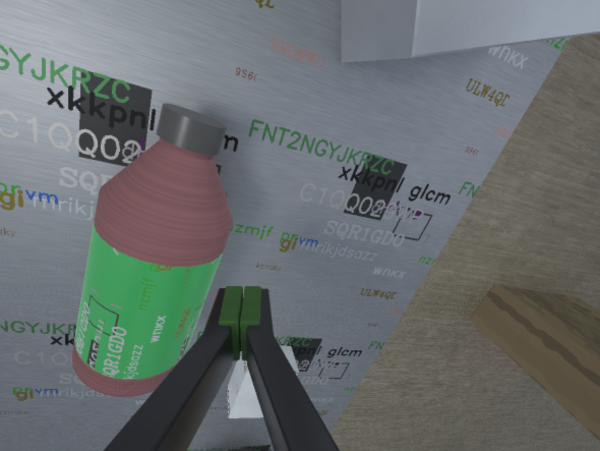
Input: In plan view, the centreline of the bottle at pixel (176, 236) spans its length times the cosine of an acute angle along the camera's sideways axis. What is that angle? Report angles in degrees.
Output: 66
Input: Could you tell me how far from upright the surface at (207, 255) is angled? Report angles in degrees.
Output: 49
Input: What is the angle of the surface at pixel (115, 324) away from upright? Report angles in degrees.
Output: 70
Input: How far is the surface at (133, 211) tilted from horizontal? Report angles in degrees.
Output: 43
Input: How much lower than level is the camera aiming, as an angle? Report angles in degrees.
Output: 58
